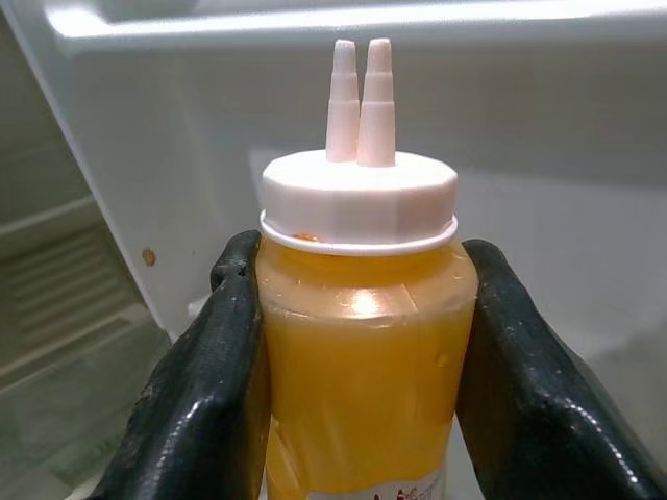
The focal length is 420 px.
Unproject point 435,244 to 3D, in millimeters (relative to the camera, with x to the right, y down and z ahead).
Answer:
(16, 0, 64)

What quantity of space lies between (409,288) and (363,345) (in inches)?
0.44

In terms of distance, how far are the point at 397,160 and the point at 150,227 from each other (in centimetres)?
26.7

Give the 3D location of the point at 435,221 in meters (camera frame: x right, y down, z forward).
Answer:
(0.016, -0.004, 0.064)

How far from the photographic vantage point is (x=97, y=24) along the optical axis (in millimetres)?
220

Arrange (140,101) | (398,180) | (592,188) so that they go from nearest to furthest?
1. (398,180)
2. (592,188)
3. (140,101)

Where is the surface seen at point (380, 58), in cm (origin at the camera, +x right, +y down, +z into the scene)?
(0.7, -2.8, 6.3)

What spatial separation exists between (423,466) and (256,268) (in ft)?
0.16

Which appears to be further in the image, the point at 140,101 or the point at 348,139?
the point at 140,101

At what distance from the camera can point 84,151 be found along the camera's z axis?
250mm

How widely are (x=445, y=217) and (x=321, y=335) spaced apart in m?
0.03

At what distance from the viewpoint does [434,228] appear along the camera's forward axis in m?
0.06

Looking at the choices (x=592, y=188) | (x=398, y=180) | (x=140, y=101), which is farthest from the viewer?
(x=140, y=101)

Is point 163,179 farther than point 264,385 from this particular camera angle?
Yes

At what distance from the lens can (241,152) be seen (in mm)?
283

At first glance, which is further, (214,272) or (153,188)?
(153,188)

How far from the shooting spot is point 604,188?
17.6 centimetres

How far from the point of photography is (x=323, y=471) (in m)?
0.08

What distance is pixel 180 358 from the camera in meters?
0.06

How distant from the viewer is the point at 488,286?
0.07 meters

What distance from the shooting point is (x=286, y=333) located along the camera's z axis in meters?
0.07

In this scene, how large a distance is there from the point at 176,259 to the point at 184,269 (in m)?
0.01

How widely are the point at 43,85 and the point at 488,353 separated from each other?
10.24 inches
